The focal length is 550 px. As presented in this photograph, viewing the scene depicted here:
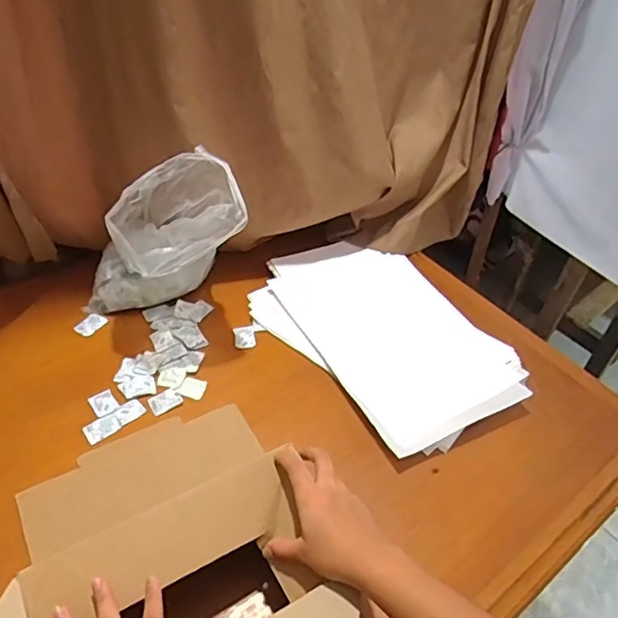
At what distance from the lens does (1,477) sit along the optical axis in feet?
2.05

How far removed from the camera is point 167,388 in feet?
2.40

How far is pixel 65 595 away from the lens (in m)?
0.47

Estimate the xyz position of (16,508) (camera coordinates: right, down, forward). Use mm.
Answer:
(-319, 217, 599)

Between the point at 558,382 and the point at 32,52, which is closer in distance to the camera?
the point at 32,52

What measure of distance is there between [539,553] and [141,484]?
1.512 feet

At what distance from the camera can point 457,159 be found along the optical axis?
997 millimetres

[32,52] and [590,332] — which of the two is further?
[590,332]

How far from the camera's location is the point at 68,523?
59.4 centimetres

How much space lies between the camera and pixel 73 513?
0.60 metres

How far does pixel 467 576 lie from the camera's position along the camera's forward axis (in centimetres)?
60.9

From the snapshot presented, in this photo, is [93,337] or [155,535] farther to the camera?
[93,337]

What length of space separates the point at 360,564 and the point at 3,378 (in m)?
0.55

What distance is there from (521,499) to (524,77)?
78.8 centimetres

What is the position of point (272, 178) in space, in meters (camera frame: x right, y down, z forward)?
(-0.053, -0.189, 0.798)

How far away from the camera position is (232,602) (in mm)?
555

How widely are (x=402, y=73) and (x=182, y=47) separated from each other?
386 millimetres

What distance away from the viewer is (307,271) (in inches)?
36.04

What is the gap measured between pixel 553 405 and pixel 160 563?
540 millimetres

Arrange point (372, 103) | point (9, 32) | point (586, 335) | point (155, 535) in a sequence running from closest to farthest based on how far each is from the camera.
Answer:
point (155, 535) → point (9, 32) → point (372, 103) → point (586, 335)

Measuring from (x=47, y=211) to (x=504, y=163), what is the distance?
2.854 ft

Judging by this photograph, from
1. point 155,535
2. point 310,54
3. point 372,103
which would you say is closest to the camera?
point 155,535

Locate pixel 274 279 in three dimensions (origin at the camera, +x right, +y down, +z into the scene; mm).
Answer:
(-55, -48, 886)
